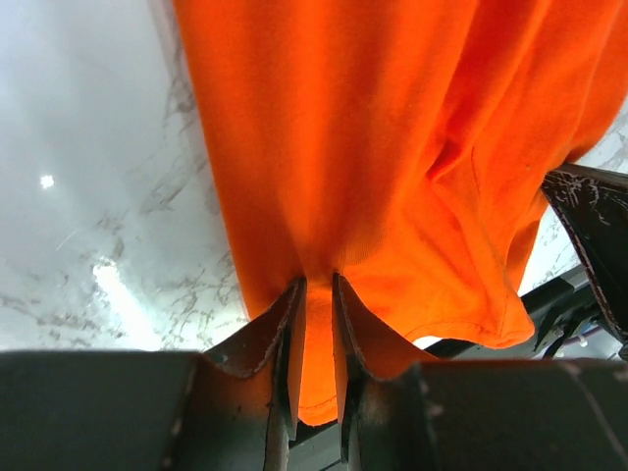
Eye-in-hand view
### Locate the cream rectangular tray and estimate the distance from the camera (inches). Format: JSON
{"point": null, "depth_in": null}

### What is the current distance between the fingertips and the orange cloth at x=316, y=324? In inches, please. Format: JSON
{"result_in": 0.7}

